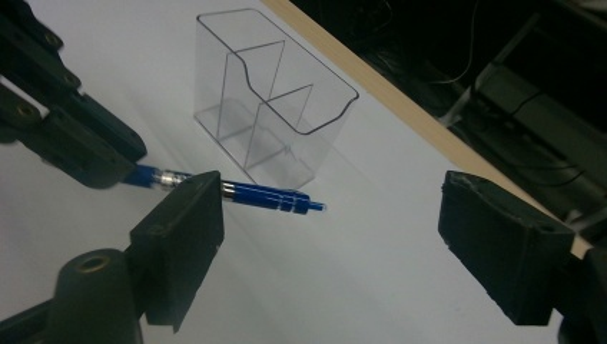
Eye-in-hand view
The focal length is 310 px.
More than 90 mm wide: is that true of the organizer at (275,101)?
yes
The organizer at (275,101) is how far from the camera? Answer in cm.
Estimated at 23.7 cm.
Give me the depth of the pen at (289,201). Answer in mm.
The camera is 172 mm from the pen at (289,201).
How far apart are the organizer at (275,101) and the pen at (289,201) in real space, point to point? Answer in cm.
Close to 9.6 cm.
